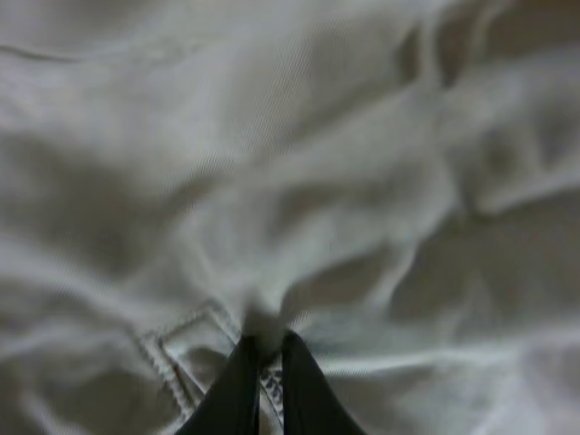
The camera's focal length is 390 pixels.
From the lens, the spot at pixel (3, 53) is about 3.4 in away.
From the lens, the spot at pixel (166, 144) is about 3.7 in away.
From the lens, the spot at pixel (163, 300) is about 4.1 in away.
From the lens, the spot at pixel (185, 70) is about 3.5 in away.
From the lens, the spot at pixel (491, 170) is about 3.9 in away.
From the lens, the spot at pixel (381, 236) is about 4.0 in away.
